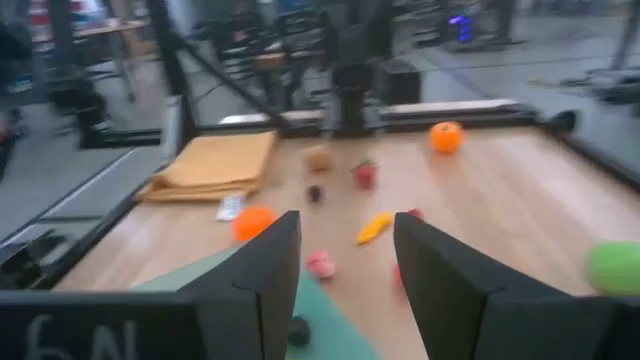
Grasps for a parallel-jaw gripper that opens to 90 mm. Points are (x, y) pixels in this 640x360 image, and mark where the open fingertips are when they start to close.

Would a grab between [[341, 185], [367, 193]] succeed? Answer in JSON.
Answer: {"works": false, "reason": "misses"}

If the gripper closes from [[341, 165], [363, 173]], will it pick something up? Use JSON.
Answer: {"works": false, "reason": "finger_hits_object"}

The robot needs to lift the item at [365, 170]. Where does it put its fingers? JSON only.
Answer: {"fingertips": [[347, 188], [385, 170]]}

